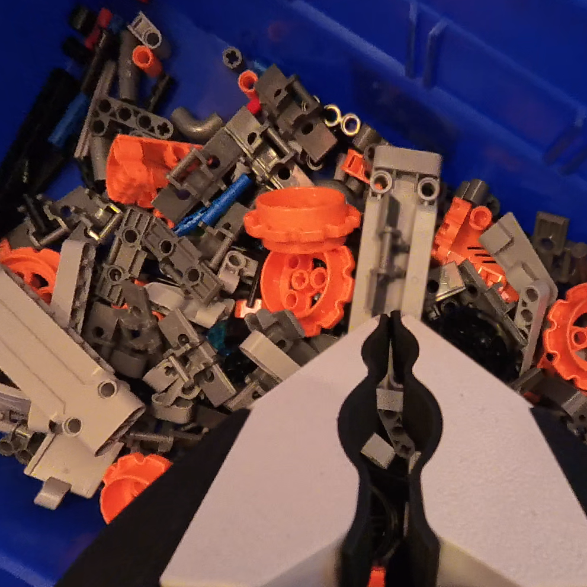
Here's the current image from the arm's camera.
Q1. Please estimate how far the long light grey panel located at <400, 229> lies from the blue bin located at <532, 94>. Use centimetres. Round it. Digits only.
A1. 6

Q2. Please estimate how far the spot at pixel <294, 448> lies from the spot at pixel <167, 352>. Use centimetres. Round it. Digits only.
A2. 12

Q3. Please estimate how far the spot at pixel <336, 2> lies from the spot at pixel <429, 407>. Use centimetres. Round it. Digits only.
A3. 11

Q4. Please estimate how far the spot at pixel <190, 281> lies from the spot at pixel <257, 182>. Use centimetres. Round it. Digits only.
A4. 5

